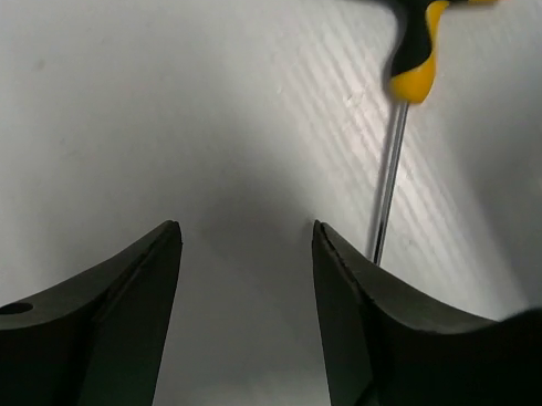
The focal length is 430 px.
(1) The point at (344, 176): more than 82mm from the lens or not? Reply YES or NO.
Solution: YES.
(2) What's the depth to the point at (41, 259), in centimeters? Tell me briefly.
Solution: The camera sees the point at (41, 259) at a depth of 15.8cm.
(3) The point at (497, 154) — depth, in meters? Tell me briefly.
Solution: The point at (497, 154) appears at a camera distance of 0.149m.
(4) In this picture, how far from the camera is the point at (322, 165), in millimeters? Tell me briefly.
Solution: Measured from the camera, the point at (322, 165) is 151mm away.
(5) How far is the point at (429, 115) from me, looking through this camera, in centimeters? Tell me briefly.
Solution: In camera coordinates, the point at (429, 115) has a depth of 14.8cm.
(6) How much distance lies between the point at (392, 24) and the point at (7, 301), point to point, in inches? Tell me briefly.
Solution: The point at (392, 24) and the point at (7, 301) sit about 6.7in from each other.
